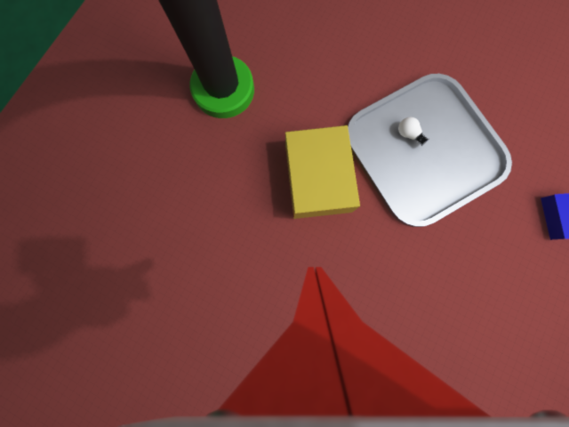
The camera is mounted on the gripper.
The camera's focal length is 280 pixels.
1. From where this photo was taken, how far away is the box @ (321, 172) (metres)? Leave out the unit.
0.349
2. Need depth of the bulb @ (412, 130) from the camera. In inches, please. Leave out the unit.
14.8
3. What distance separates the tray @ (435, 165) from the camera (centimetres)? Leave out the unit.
39.3
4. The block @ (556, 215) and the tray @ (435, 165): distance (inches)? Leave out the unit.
6.3
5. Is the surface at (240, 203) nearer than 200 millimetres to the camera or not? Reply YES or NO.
NO.
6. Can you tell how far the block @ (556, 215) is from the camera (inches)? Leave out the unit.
14.4
